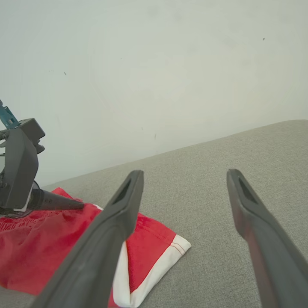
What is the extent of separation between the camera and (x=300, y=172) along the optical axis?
0.306m

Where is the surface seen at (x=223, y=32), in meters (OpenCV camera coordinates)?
(0.189, -0.335, 0.547)

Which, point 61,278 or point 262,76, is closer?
point 61,278

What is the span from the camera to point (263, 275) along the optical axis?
0.189 ft

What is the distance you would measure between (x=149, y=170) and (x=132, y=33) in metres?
0.375

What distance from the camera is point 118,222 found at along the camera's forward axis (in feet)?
0.283

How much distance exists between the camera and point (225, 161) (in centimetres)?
39.6

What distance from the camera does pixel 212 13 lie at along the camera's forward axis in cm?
53.2

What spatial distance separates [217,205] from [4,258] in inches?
11.78

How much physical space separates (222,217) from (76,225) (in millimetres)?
212

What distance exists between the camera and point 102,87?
24.74 inches

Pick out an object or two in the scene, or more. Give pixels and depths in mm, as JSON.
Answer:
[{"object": "garment", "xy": [25, 253], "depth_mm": 312}]

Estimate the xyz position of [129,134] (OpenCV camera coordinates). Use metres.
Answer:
(-0.076, -0.061, 0.685)

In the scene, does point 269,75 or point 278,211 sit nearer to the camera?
point 278,211

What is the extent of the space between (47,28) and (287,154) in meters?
0.651

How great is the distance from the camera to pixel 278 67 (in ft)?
1.883

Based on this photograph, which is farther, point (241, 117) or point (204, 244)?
point (241, 117)

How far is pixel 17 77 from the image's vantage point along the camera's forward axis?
631 mm
